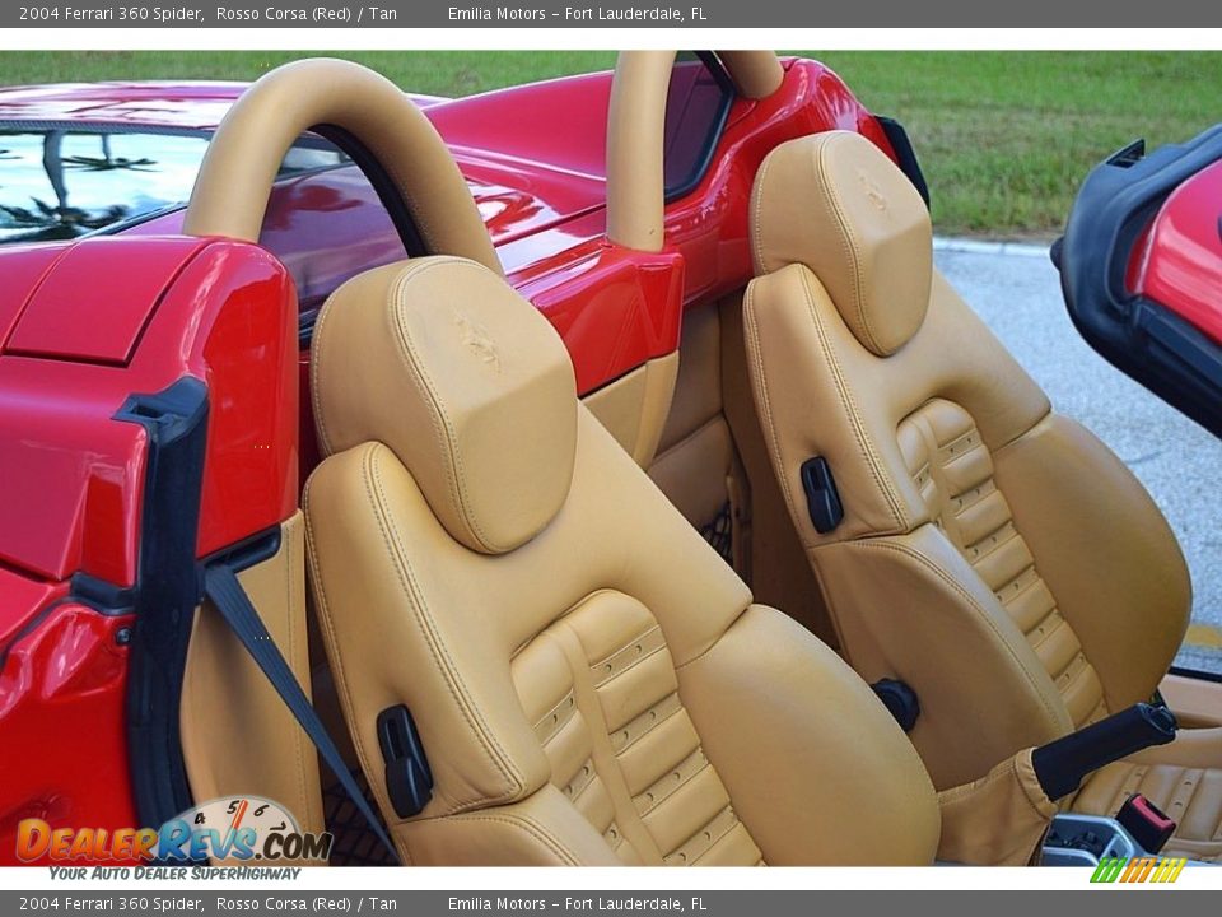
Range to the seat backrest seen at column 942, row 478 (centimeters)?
Roughly 293.2 centimeters.

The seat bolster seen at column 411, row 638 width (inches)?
Roughly 6.0 inches.

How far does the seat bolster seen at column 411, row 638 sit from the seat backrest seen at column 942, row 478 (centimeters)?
Roughly 106.6 centimeters.

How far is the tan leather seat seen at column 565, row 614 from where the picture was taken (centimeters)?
Roughly 227.7 centimeters.

